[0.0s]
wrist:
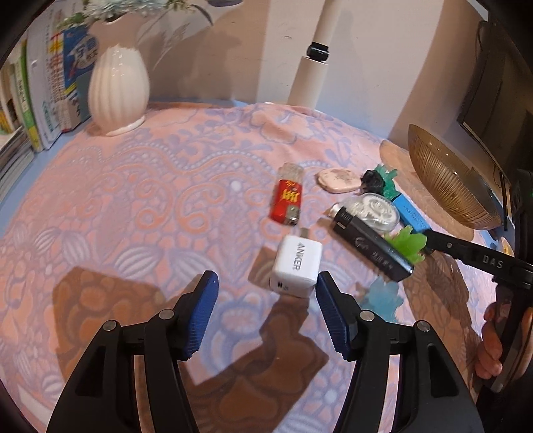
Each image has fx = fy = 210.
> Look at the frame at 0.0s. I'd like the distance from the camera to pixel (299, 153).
23.2 centimeters
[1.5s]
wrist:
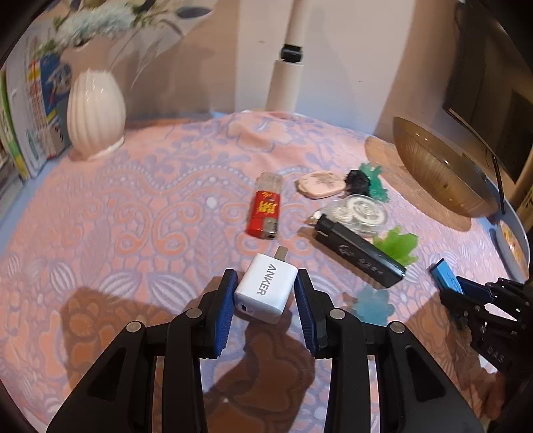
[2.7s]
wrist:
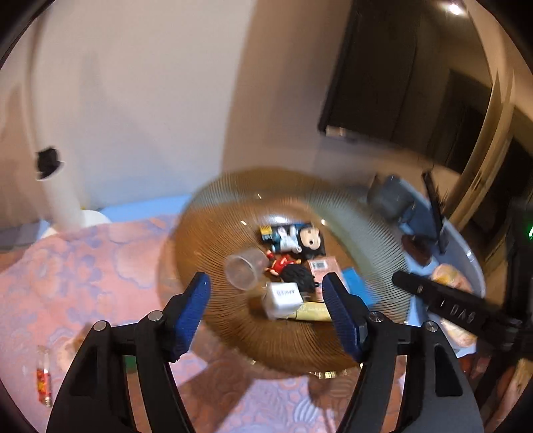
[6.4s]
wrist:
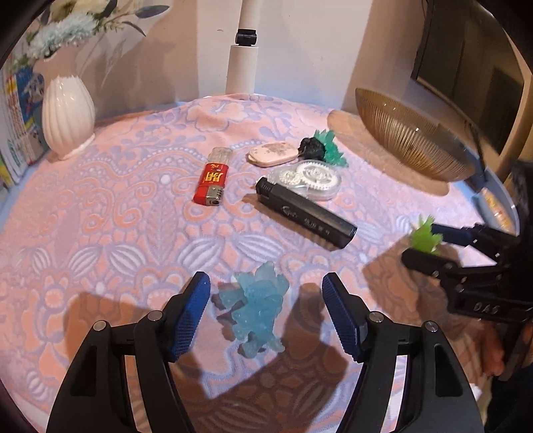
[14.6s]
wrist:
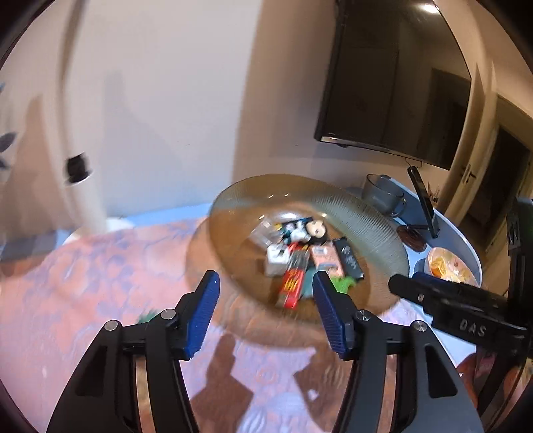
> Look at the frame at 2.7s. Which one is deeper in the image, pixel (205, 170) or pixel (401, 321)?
Pixel (205, 170)
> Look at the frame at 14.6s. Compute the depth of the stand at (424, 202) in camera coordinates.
32.8 centimeters
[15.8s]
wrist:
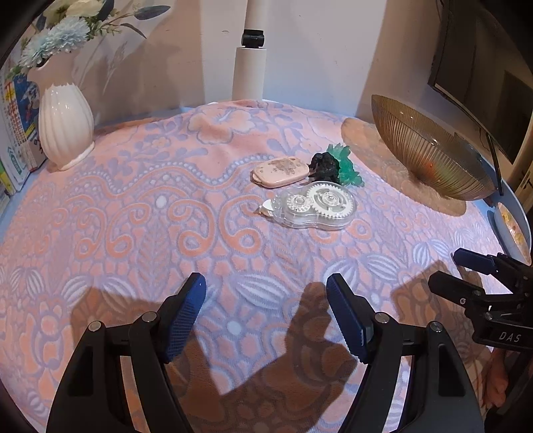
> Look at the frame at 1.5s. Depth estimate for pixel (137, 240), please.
13.4 centimeters
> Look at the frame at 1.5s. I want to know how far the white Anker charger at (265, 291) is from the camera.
9.9 centimeters
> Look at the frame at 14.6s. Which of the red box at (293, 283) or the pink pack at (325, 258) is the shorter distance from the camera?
The red box
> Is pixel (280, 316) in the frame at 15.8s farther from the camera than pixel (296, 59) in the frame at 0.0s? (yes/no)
No
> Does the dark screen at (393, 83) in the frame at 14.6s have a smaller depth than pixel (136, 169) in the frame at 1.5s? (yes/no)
No
